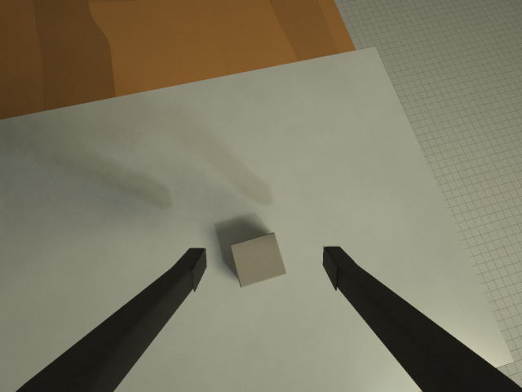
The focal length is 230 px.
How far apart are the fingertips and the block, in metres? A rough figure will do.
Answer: 0.03 m in a straight line.
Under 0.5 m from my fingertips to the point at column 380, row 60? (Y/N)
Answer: Y.
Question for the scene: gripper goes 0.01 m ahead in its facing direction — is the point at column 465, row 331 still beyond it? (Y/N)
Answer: Y.
